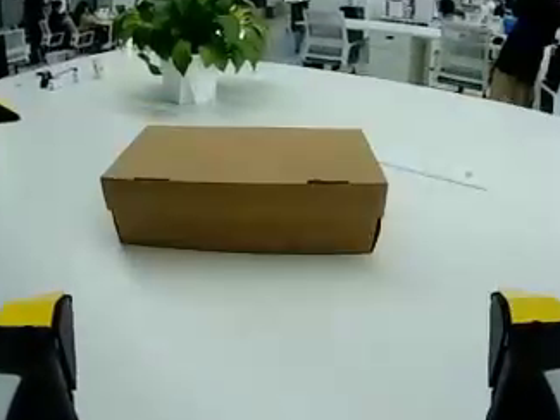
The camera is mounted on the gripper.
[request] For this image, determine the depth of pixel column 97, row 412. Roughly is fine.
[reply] 22 cm.
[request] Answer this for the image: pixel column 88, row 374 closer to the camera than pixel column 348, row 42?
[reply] Yes.
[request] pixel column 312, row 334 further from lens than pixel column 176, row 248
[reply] No.
